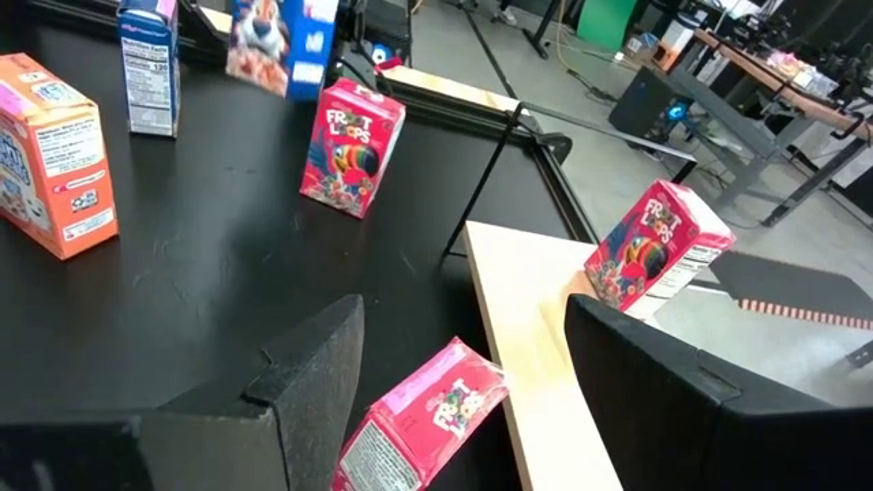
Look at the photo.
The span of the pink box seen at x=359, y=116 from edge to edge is 8 centimetres.
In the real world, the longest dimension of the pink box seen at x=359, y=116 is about 12 centimetres.
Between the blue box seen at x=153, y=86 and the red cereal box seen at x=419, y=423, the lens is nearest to the red cereal box.
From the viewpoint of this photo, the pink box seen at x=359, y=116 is 41 centimetres away.
